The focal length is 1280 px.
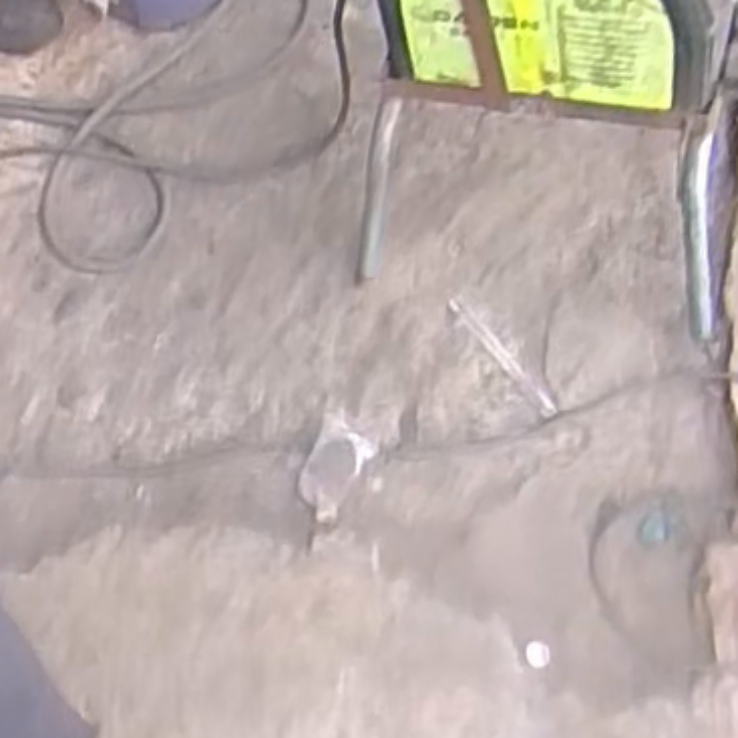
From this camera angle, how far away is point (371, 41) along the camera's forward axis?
4.987 ft

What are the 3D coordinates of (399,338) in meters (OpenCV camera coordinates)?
(0.033, -0.033, 1.405)

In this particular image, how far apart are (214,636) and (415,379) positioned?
34.0 cm

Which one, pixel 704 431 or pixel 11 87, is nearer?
pixel 704 431

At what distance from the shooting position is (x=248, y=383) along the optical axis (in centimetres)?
139.6

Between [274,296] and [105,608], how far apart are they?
38.7 centimetres

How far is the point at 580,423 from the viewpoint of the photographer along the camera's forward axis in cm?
133.8

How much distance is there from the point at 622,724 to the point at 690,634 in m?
0.108

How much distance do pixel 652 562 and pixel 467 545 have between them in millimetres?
193

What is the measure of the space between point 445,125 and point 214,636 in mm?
639

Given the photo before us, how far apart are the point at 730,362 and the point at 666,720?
36.9 centimetres

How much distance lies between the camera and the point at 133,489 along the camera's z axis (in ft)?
4.449

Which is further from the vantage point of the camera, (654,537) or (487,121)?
(487,121)

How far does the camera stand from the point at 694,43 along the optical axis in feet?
3.641

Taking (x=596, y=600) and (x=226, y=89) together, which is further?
(x=226, y=89)

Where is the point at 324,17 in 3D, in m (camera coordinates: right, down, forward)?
(-0.054, -0.431, 1.548)

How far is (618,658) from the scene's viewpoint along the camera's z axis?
4.119 feet

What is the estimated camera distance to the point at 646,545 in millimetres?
1324

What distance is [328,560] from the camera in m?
1.292

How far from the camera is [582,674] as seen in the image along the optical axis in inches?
48.82

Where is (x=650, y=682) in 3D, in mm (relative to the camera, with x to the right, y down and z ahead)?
(263, 294, 1237)
